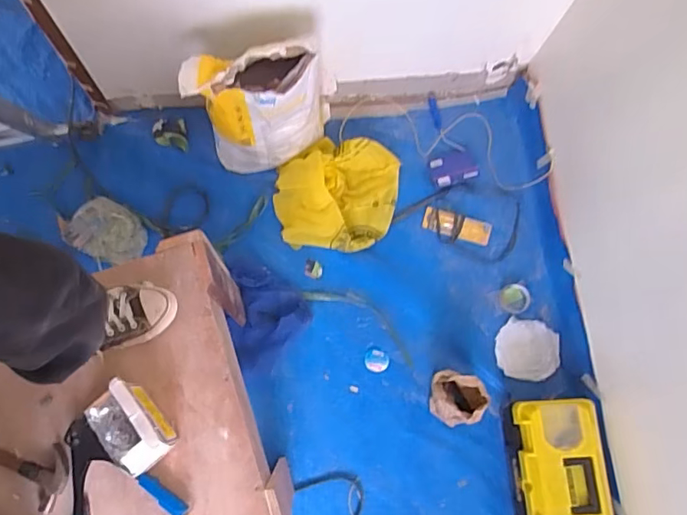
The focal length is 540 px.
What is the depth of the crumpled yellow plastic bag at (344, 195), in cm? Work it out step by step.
Edges: (273, 195), (398, 195)
Actual span ≈ 37.2 cm
Apparent span = 398 − 273 = 125 px
Distance from the camera = focal length × actual span / apparent span = 540 × 37.2 / 125 = 160.7 cm
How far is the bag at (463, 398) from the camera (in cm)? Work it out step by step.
Edges: (429, 398), (490, 398)
Actual span ≈ 16.0 cm
Apparent span = 490 − 429 = 61 px
Distance from the camera = focal length × actual span / apparent span = 540 × 16.0 / 61 = 141.6 cm
